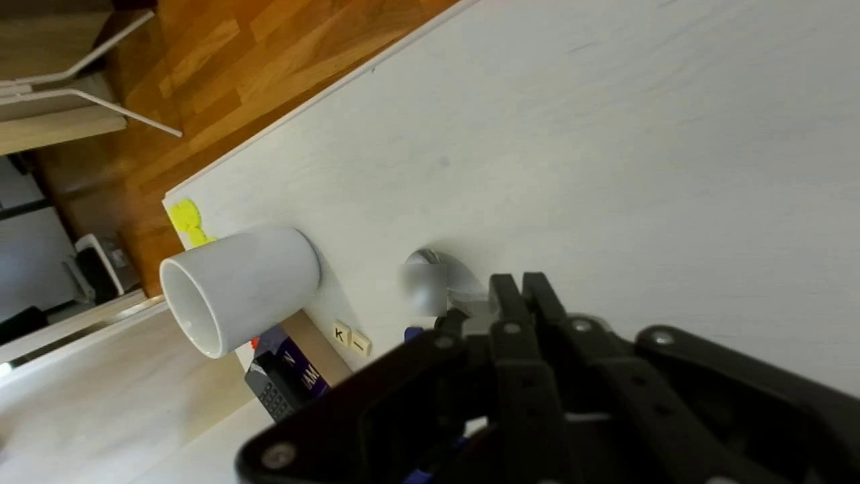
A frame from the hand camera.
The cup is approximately 7.7 cm in width.
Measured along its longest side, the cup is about 11.5 cm.
